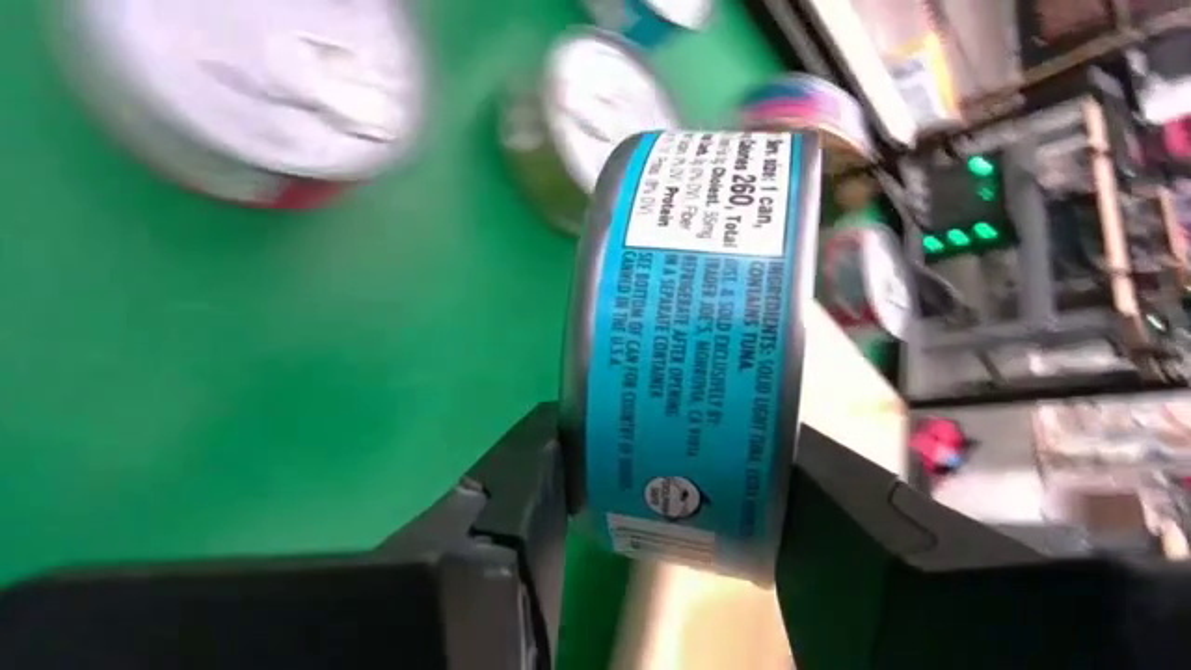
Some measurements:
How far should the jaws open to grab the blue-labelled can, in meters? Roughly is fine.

0.03

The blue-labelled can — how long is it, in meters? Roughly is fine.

0.07

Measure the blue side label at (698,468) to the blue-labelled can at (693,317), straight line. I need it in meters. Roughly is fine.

0.02

